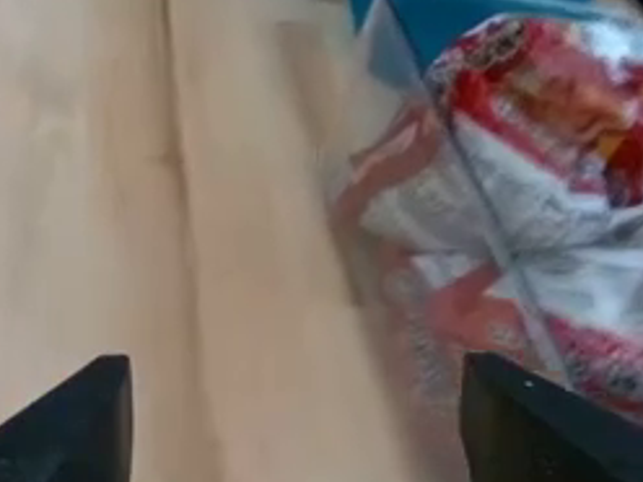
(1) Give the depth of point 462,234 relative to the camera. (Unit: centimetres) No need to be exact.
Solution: 34 cm
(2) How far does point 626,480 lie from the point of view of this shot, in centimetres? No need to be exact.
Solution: 7 cm
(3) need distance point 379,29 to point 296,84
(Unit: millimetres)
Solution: 105 mm
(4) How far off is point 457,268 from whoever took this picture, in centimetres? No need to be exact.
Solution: 34 cm
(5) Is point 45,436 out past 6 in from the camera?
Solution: No
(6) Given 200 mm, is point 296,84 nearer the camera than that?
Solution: No
